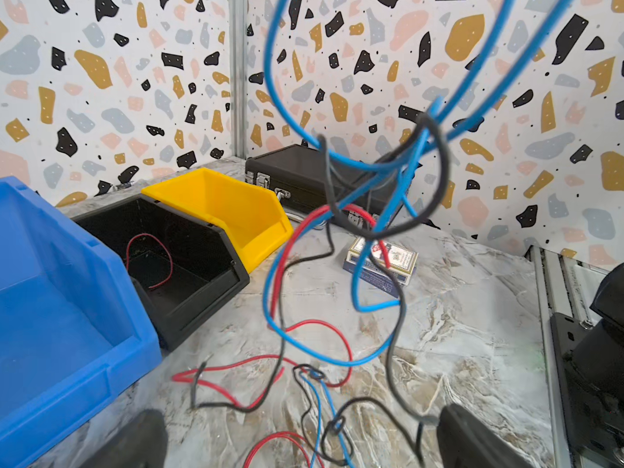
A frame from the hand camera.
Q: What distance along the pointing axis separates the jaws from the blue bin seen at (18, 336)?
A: 16.1 cm more.
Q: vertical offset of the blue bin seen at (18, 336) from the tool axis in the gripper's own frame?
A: The up/down offset of the blue bin seen at (18, 336) from the tool axis, in the gripper frame, is 11.1 cm down.
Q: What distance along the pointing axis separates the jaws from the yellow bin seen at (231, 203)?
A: 38.7 cm more.
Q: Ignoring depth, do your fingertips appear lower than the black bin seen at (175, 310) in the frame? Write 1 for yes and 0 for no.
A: 1.
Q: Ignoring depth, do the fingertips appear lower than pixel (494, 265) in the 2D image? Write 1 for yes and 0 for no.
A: 1.
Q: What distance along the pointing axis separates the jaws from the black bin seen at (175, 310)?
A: 16.3 cm more.
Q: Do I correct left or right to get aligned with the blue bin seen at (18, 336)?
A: Confirmed: left.
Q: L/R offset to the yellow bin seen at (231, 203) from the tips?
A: I'd say 11.0 cm left.
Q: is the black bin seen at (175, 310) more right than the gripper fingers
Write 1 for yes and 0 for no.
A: 0
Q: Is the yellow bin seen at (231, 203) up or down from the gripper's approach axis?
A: You'd move down.
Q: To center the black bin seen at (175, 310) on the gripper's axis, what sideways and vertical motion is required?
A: It's 11.8 cm left and 8.4 cm down in the gripper's frame.
